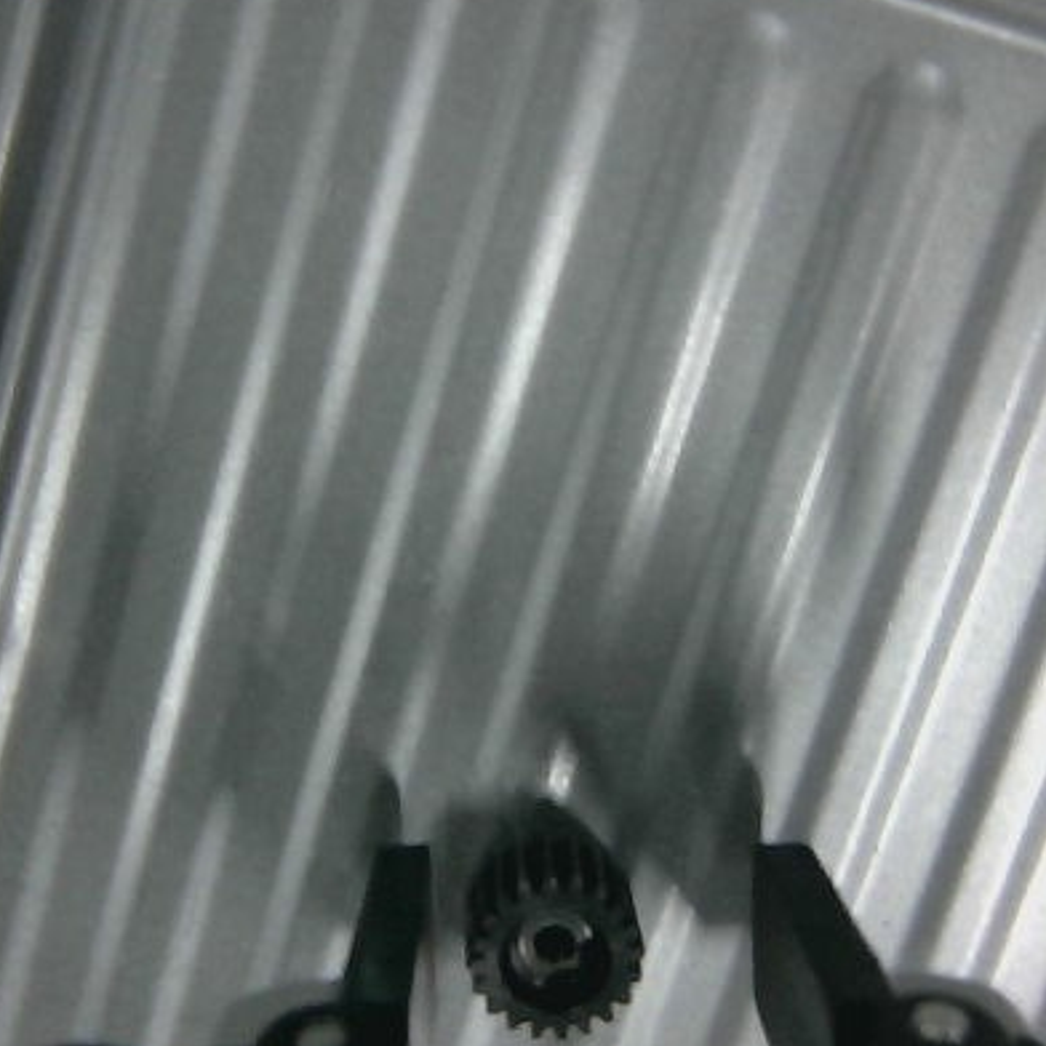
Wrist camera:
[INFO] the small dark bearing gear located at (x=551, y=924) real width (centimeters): 2
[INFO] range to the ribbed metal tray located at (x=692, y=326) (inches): 6
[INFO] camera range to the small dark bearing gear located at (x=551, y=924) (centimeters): 15
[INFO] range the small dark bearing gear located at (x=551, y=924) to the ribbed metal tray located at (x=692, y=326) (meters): 0.07
